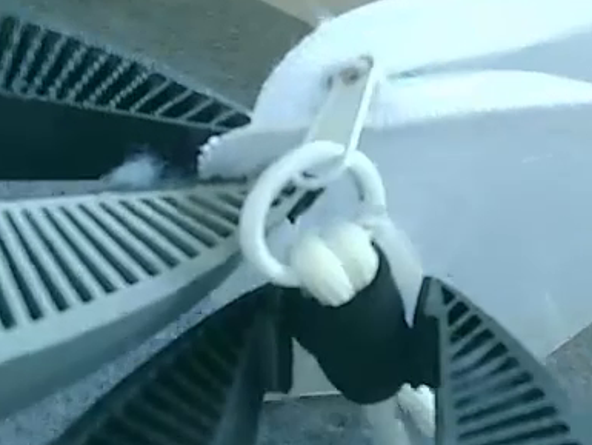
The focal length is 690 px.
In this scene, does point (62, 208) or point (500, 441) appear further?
point (62, 208)

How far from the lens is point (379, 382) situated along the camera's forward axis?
5.09 inches

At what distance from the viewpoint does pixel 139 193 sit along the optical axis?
0.12 metres

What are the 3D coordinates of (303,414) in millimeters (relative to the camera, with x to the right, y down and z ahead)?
(3, 77, 285)

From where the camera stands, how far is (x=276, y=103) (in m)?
0.13

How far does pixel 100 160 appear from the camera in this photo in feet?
0.45

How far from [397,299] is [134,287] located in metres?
0.04

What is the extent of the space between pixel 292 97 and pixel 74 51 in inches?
1.63

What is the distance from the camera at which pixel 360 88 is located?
12.0 centimetres

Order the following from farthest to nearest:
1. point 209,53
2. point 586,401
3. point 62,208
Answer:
1. point 209,53
2. point 586,401
3. point 62,208

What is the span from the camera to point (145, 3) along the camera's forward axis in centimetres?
56.5

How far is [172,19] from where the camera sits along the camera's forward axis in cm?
55.1

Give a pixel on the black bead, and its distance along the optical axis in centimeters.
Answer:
(363, 336), 12.0 centimeters

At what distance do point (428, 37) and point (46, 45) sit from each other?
70 millimetres

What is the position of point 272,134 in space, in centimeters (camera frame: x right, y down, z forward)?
(-0.4, -1.6, 12.9)

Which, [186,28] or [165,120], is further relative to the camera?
[186,28]

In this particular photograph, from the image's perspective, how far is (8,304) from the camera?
0.10 m

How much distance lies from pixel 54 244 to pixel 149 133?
36mm
